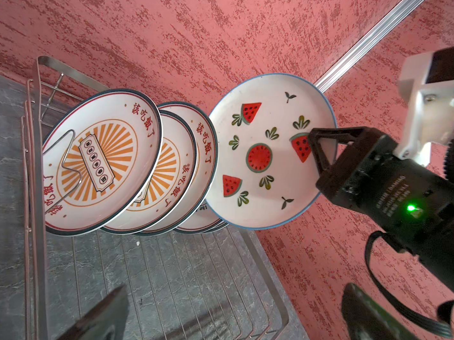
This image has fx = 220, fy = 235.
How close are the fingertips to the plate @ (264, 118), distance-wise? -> 25.5 cm
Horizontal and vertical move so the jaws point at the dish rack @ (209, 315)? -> left by 4.2 cm and down by 28.0 cm
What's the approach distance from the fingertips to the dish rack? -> 16.8 cm
